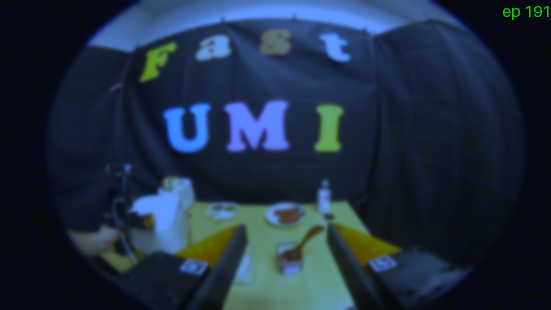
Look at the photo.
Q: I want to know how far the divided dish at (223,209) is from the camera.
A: The camera sees the divided dish at (223,209) at a depth of 31.0 inches.
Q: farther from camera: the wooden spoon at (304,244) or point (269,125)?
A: Between the wooden spoon at (304,244) and point (269,125), the greater distance from the camera belongs to point (269,125).
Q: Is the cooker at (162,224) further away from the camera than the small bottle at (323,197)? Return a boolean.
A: False
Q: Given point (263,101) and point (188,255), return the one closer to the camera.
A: Of point (263,101) and point (188,255), the shallower in depth is point (188,255).
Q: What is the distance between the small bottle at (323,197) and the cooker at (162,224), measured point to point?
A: Going straight from the small bottle at (323,197) to the cooker at (162,224) covers 26.3 inches.
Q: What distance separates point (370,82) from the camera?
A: The scene depth at point (370,82) is 33.5 inches.
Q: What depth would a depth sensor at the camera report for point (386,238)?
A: Relative to the camera, point (386,238) sits at a depth of 29.5 inches.
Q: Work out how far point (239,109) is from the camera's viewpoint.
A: Point (239,109) has a depth from the camera of 34.0 inches.
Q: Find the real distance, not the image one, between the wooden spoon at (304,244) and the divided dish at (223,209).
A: In the real scene, the wooden spoon at (304,244) and the divided dish at (223,209) are separated by 21.4 inches, point to point.
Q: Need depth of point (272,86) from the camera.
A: Point (272,86) sits 33.3 inches from the camera.
